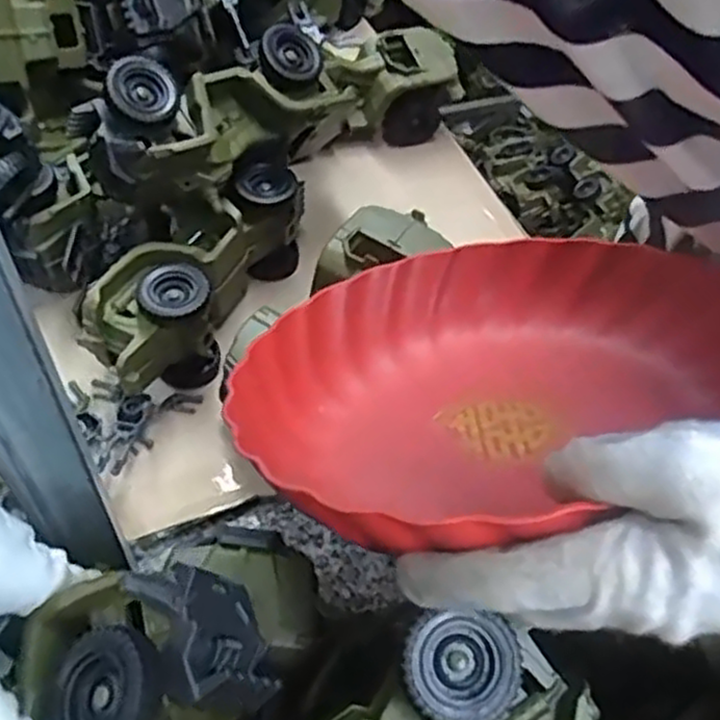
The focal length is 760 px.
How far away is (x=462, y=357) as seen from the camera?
1.457 feet

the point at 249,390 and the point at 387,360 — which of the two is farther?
the point at 387,360

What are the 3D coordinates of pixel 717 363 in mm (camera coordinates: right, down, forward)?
(172, 2, 366)

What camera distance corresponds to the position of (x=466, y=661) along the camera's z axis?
27.7 centimetres

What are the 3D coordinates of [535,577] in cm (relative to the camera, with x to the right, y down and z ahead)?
(5.6, 7.0, 24.3)

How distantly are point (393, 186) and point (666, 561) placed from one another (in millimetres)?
516

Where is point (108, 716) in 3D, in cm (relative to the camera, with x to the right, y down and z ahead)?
(-8.4, 12.0, 25.6)

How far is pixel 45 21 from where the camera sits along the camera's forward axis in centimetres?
53.3

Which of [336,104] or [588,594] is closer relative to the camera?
[588,594]

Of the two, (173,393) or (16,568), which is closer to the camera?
(16,568)

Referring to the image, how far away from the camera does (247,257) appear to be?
540 millimetres

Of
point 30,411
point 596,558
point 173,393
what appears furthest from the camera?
point 173,393

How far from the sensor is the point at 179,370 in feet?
1.679

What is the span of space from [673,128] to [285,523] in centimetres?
31.6

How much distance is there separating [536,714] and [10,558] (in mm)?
200

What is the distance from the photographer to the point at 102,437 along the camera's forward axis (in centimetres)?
48.3

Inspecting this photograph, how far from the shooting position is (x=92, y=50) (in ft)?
1.877

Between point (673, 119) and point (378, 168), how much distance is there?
0.427 meters

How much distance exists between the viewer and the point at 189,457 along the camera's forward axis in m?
0.490

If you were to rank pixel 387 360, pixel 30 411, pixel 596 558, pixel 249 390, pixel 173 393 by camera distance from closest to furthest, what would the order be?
1. pixel 596 558
2. pixel 30 411
3. pixel 249 390
4. pixel 387 360
5. pixel 173 393

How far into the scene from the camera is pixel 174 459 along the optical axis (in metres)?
0.487

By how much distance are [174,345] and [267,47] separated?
0.212m

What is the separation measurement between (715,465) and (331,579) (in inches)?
11.26
